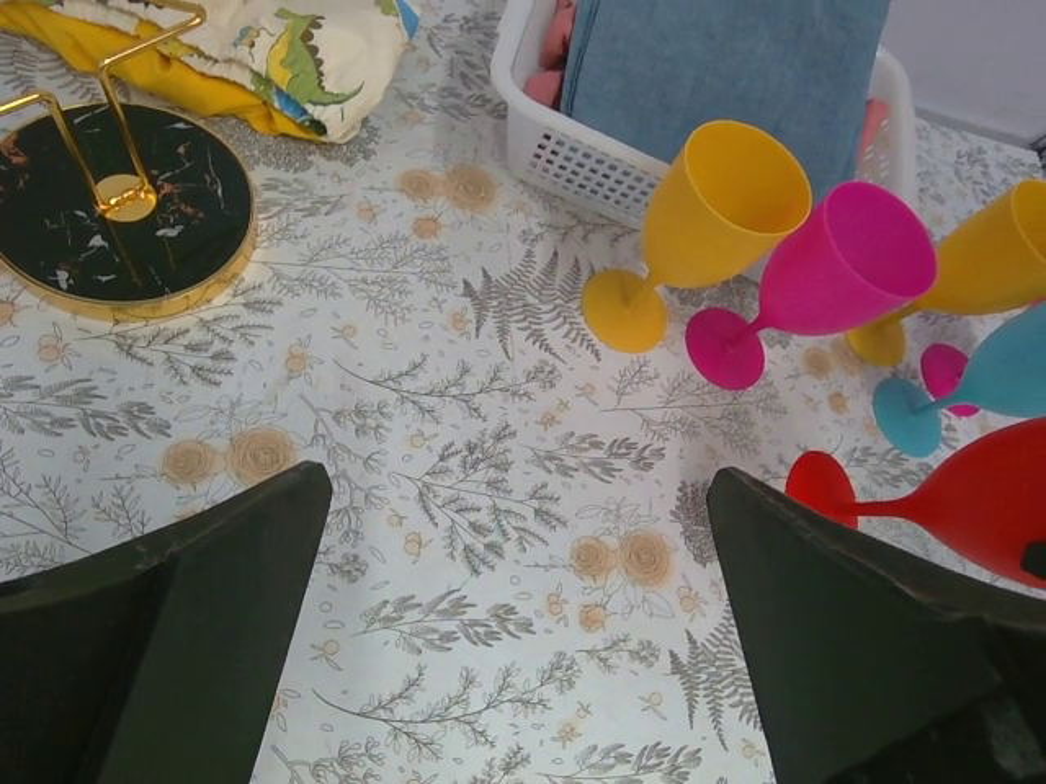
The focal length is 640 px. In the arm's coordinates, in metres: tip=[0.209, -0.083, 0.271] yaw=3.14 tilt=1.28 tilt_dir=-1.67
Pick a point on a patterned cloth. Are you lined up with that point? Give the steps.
Patterned cloth: pixel (517, 621)
Where the gripper would land if it went straight down: (387, 588)
Gap right in the picture ≈ 0.082 m
Gap up in the picture ≈ -0.018 m
Picture right, in the arm's axes = (cos(yaw), sin(yaw)) = (cos(3.14), sin(3.14)) = (-1.000, 0.002)
Picture up, in the arm's axes = (-sin(yaw), cos(yaw)) = (-0.002, -1.000)
Move = gap right · picture right + gap up · picture up = 0.082 · (-1.000, 0.002) + (-0.018) · (-0.002, -1.000) = (-0.082, 0.018) m
Target = tip + move = (0.209, -0.083) + (-0.082, 0.018) = (0.127, -0.065) m
Length of the move = √((-0.082)² + 0.018²) = 0.084 m
Lined up (within 0.02 m)? 0.084 ≥ 0.02, so no
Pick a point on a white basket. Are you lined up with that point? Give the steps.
White basket: pixel (558, 154)
Where the gripper would land if it went straight down: (387, 588)
Gap right in the picture ≈ 0.093 m
Gap up in the picture ≈ 0.301 m
Picture right, in the arm's axes = (cos(yaw), sin(yaw)) = (cos(3.14), sin(3.14)) = (-1.000, 0.002)
Picture up, in the arm's axes = (-sin(yaw), cos(yaw)) = (-0.002, -1.000)
Move = gap right · picture right + gap up · picture up = 0.093 · (-1.000, 0.002) + 0.301 · (-0.002, -1.000) = (-0.094, -0.301) m
Target = tip + move = (0.209, -0.083) + (-0.094, -0.301) = (0.115, -0.384) m
Length of the move = √((-0.094)² + (-0.301)²) = 0.315 m
Lined up (within 0.02 m)? 0.315 ≥ 0.02, so no
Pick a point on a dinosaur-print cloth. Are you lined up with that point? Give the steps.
Dinosaur-print cloth: pixel (317, 57)
Where the gripper would land if it went straight down: (387, 588)
Gap right in the picture ≈ -0.082 m
Gap up in the picture ≈ 0.347 m
Picture right, in the arm's axes = (cos(yaw), sin(yaw)) = (cos(3.14), sin(3.14)) = (-1.000, 0.002)
Picture up, in the arm's axes = (-sin(yaw), cos(yaw)) = (-0.002, -1.000)
Move = gap right · picture right + gap up · picture up = -0.082 · (-1.000, 0.002) + 0.347 · (-0.002, -1.000) = (0.081, -0.347) m
Target = tip + move = (0.209, -0.083) + (0.081, -0.347) = (0.290, -0.430) m
Length of the move = √(0.081² + (-0.347)²) = 0.356 m
Lined up (within 0.02 m)? 0.356 ≥ 0.02, so no
